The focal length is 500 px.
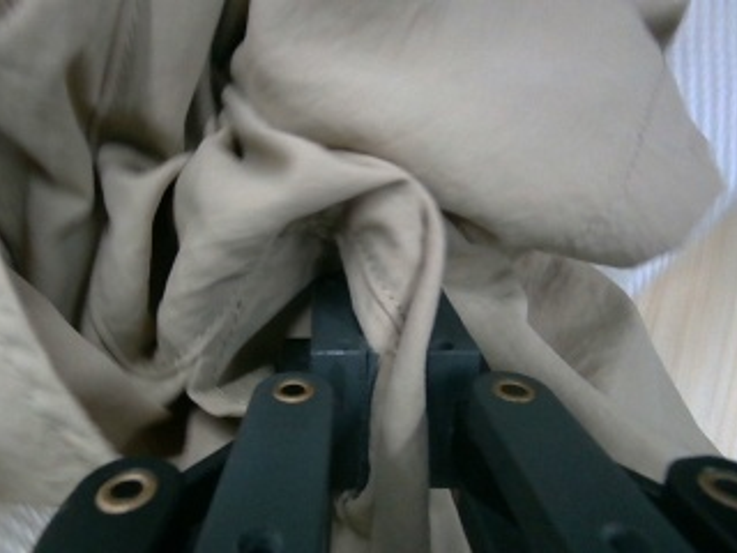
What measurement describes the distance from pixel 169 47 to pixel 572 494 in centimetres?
16.7

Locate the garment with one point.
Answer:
[397,277]

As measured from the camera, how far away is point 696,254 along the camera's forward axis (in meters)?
0.201

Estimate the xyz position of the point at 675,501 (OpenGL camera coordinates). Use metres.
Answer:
(0.033, -0.025, -0.057)

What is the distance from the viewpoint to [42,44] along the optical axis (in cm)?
8.9

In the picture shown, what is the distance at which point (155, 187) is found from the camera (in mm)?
168

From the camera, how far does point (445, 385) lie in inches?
3.20

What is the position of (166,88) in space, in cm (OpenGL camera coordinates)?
(-6.8, 6.4, -16.4)

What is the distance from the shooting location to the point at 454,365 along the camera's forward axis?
81 millimetres

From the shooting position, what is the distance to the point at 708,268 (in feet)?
0.652

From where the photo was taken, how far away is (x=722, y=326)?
0.189m

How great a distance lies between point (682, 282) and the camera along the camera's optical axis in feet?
0.638
